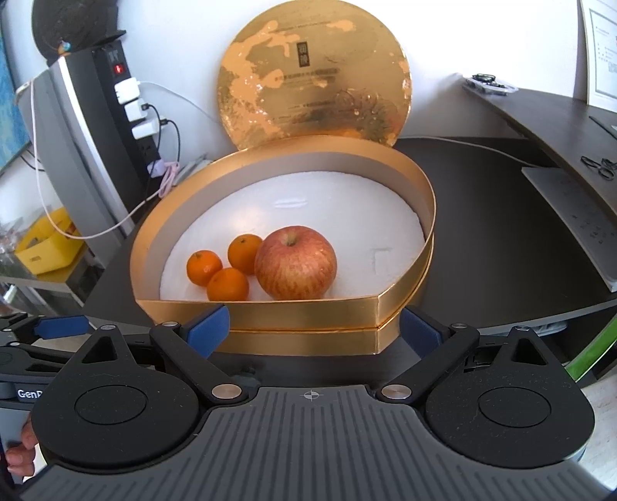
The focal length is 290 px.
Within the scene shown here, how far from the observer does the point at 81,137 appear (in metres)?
0.413

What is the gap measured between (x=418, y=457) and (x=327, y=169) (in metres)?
0.460

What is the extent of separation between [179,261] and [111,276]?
17.5cm

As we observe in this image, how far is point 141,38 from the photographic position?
44.2 centimetres

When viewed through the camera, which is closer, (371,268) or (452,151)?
(371,268)

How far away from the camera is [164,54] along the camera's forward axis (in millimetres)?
479

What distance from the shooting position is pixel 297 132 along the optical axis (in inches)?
19.55

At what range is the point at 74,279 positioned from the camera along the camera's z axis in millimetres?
600

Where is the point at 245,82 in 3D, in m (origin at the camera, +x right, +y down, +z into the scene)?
(-0.135, -0.304, 0.468)

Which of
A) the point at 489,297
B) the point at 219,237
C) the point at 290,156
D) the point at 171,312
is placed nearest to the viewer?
the point at 171,312

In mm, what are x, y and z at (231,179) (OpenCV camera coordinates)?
(-146, -111, 464)

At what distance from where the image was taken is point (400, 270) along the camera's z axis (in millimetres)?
299

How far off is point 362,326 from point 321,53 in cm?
44.5

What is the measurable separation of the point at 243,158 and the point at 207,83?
261 mm

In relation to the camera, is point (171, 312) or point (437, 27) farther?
point (437, 27)

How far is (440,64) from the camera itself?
18.35 inches

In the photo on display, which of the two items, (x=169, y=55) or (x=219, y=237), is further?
(x=169, y=55)

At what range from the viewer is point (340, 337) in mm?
231

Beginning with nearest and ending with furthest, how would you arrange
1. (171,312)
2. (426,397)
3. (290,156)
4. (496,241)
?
(426,397) → (171,312) → (496,241) → (290,156)

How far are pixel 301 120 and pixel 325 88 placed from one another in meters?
0.072

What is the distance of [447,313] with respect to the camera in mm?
267

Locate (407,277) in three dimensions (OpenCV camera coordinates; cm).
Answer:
(7.0, 2.6, 21.3)

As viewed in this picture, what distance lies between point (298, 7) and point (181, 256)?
46.8 centimetres
